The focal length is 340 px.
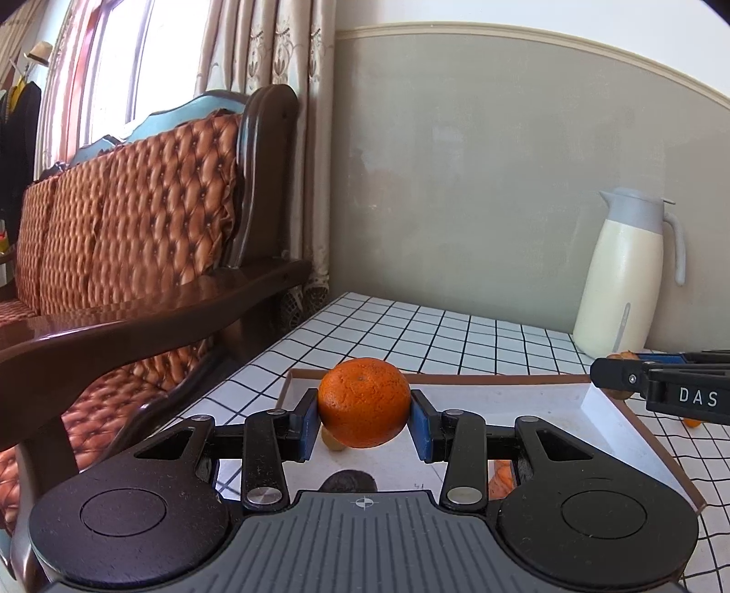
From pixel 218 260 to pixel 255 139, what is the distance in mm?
211

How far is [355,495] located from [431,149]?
24.50 inches

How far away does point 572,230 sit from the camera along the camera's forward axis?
519 mm

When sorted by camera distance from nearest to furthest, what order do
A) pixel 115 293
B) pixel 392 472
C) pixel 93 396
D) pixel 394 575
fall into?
pixel 394 575 < pixel 392 472 < pixel 93 396 < pixel 115 293

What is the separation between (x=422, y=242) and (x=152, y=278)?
52.3 centimetres

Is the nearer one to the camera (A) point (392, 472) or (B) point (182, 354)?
(A) point (392, 472)

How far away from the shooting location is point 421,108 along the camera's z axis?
0.55 meters

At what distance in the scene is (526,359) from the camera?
17.67 inches

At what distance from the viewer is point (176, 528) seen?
0.05 meters

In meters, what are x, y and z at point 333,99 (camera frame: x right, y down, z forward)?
(-0.064, -0.437, 0.593)

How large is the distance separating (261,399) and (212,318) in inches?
5.36

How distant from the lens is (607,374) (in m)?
0.16

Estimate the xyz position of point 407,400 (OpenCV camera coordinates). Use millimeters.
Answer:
(17, 34, 133)

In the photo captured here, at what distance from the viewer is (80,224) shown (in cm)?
69.3

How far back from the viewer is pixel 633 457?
9.02 inches

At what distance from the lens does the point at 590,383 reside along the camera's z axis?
12.50 inches

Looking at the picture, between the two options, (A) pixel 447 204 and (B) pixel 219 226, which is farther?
(A) pixel 447 204

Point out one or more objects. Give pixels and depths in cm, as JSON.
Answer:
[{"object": "mandarin", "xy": [364, 401], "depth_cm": 12.7}, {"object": "white tray", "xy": [525, 401], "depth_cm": 32.0}]
